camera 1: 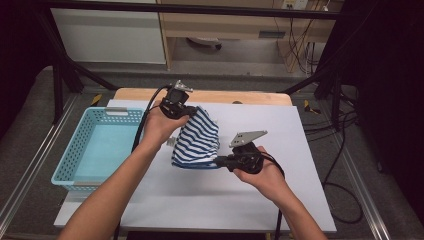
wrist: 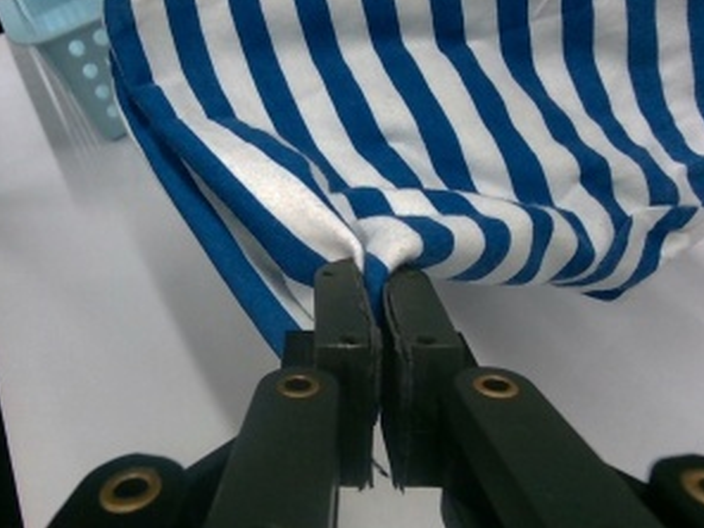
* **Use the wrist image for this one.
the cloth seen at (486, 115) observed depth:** 0.164 m
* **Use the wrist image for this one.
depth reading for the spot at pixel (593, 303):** 0.245 m
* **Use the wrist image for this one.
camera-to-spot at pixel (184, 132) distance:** 0.141 m
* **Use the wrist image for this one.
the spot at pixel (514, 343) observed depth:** 0.238 m
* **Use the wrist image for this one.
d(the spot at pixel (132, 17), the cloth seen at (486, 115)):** 0.109 m
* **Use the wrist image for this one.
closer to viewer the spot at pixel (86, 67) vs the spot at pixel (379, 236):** the spot at pixel (379, 236)
